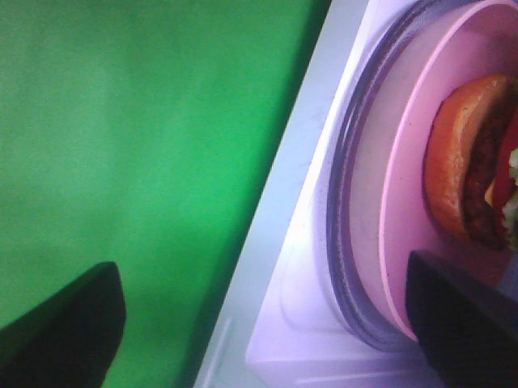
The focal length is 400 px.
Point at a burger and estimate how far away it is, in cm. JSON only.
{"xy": [472, 149], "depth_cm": 23.8}
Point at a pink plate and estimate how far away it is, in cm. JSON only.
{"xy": [472, 44], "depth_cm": 25.0}
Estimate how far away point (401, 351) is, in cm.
27.6
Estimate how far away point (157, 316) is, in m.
0.22
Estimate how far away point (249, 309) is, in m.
0.20
